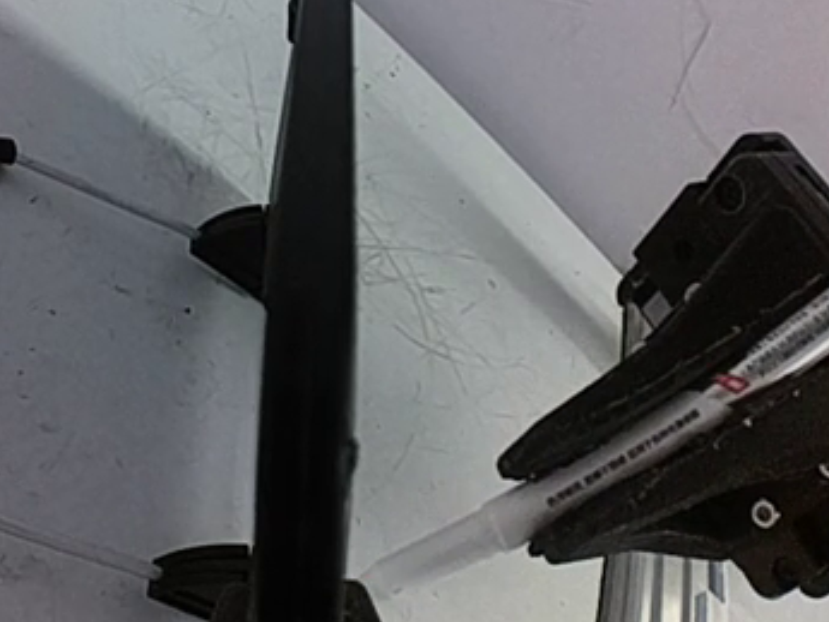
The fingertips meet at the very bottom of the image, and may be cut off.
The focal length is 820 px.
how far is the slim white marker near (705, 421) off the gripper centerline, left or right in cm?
7 centimetres to the right
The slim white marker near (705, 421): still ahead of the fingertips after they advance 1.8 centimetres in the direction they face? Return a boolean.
True
